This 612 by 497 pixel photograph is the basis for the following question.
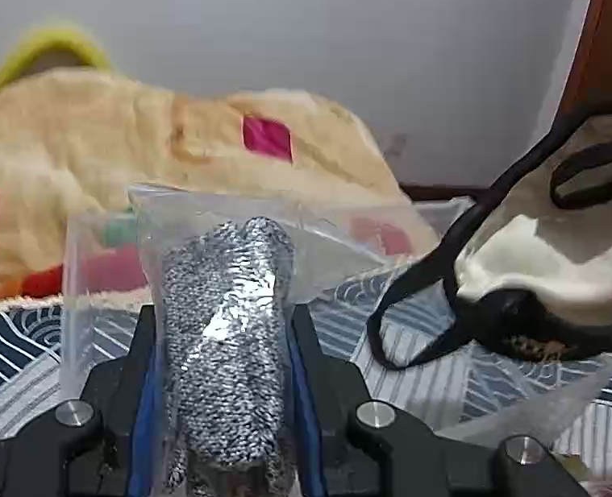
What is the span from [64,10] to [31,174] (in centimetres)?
93.4

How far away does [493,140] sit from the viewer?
218.6 centimetres

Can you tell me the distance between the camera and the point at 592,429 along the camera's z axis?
0.916ft

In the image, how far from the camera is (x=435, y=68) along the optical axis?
1.819 metres

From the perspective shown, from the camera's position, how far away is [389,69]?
1.738 metres

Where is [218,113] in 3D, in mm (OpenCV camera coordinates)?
(-135, -210, 746)

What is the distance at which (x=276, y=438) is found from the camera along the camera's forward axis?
4.03 inches

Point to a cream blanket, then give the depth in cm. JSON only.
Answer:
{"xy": [147, 143], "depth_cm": 65.8}

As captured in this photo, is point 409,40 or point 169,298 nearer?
point 169,298

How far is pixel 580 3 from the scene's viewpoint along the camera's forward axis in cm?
190.0

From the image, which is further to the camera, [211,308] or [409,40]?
[409,40]

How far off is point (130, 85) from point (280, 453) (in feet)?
2.451

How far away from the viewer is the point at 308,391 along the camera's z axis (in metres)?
0.094

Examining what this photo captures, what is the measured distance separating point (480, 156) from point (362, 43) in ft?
2.934

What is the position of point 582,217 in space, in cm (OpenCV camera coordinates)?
(11.3, -1.0, 17.9)

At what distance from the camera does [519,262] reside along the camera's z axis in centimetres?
17.9

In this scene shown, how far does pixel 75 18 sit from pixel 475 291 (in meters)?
1.428

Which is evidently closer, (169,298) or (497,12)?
(169,298)
